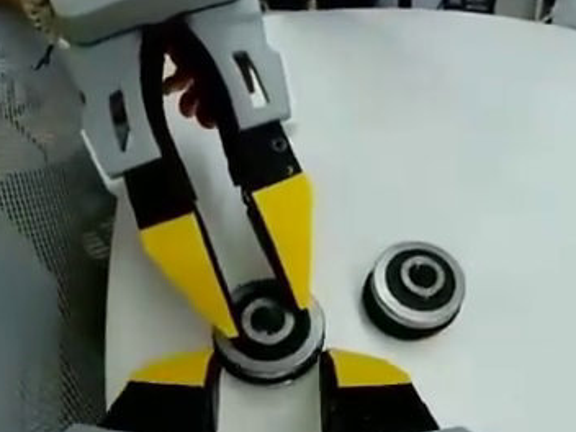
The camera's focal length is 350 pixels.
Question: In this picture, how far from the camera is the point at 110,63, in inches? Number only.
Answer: 4.3

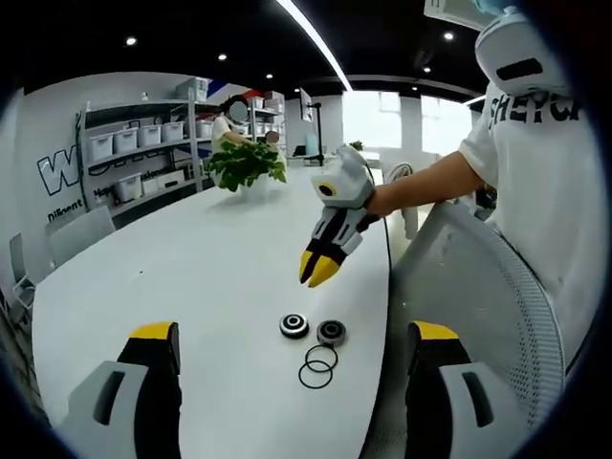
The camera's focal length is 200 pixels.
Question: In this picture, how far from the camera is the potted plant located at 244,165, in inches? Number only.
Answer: 33.2

